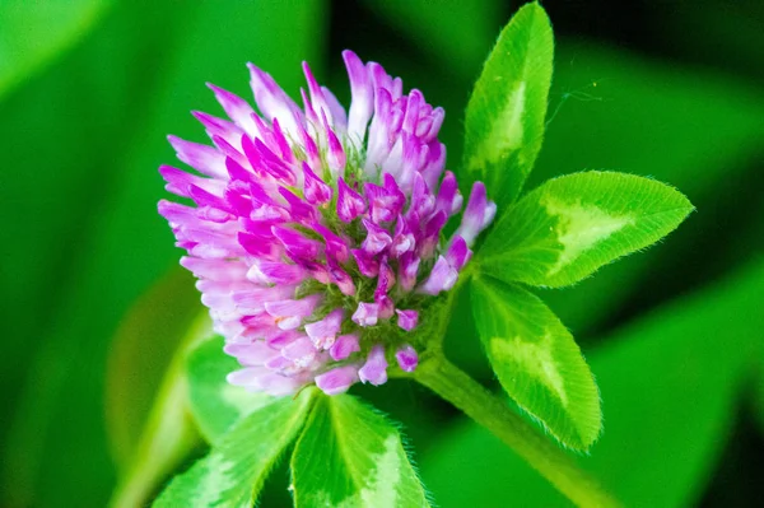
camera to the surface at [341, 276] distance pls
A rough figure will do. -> ~0.12 meters.
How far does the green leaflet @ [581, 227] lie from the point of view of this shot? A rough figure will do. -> ~0.12 meters.
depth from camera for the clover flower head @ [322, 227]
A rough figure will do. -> ~0.12 meters.
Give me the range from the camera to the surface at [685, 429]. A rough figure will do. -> ~0.16 meters.
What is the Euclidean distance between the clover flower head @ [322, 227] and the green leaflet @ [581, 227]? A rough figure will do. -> ~0.02 meters.
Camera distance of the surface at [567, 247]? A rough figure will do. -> ~0.12 meters.
